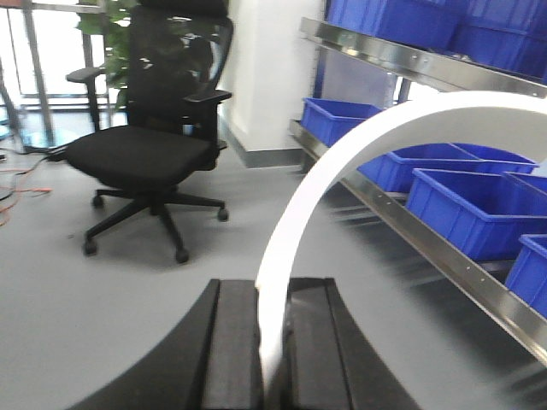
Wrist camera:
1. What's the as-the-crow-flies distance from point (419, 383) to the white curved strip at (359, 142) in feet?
4.6
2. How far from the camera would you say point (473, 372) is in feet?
4.5
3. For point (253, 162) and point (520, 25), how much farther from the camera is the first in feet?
3.2
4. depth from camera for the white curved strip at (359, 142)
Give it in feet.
0.4
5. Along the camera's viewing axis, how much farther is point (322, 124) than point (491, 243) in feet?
2.7
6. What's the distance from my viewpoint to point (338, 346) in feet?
0.3
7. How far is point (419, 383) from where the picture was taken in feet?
4.3
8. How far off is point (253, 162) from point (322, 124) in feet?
2.0
